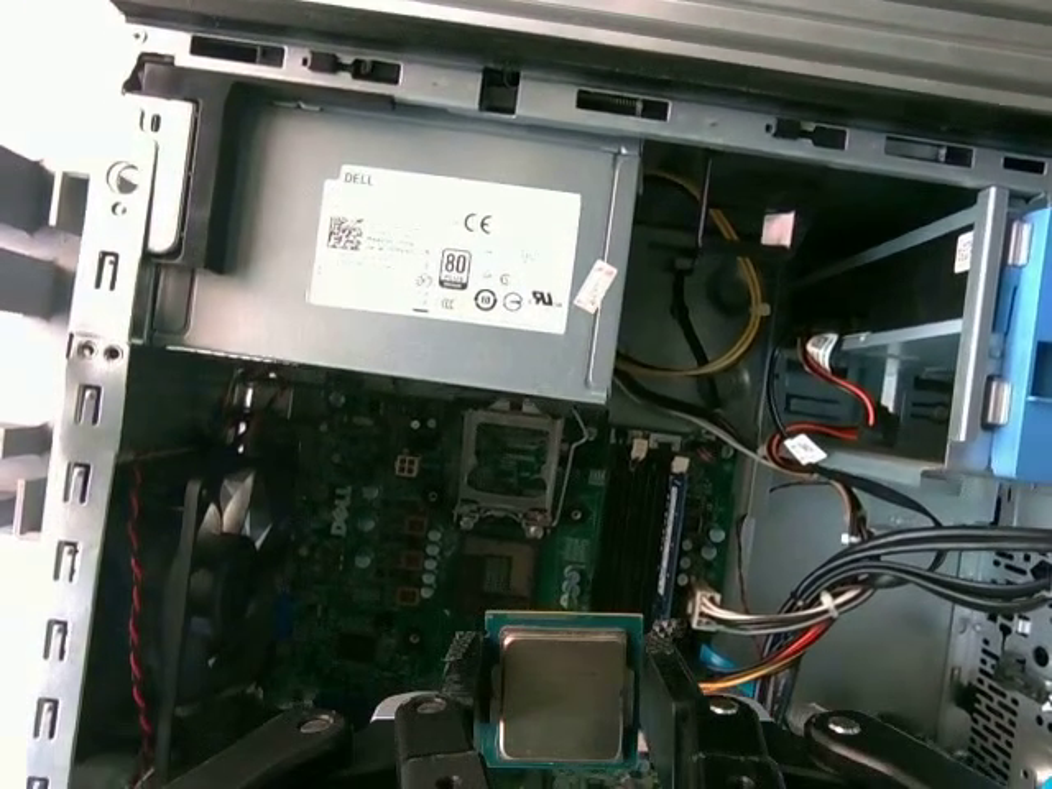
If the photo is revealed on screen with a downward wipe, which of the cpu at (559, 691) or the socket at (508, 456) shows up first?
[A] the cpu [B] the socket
[B] the socket
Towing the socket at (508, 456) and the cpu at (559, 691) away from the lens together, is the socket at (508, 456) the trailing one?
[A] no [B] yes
[A] no
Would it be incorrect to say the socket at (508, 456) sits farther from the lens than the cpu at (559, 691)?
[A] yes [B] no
[B] no
